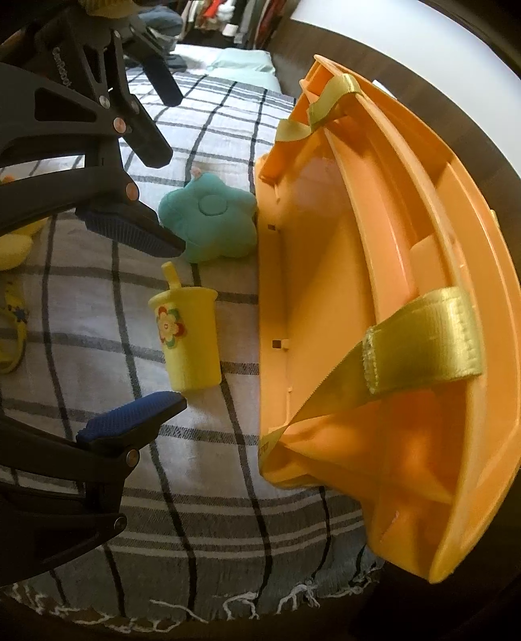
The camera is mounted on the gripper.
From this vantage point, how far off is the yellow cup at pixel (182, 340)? 12.0 cm
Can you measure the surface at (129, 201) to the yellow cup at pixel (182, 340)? 6.9 cm
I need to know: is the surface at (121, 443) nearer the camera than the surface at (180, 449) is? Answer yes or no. Yes
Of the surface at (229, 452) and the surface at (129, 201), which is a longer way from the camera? The surface at (229, 452)
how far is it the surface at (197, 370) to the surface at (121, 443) 5.4 cm
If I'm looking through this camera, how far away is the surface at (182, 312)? 11.9 cm
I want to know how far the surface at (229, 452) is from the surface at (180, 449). 2.8 cm
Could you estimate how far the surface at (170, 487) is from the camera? 11.6 cm
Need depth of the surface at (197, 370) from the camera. 12.0 cm
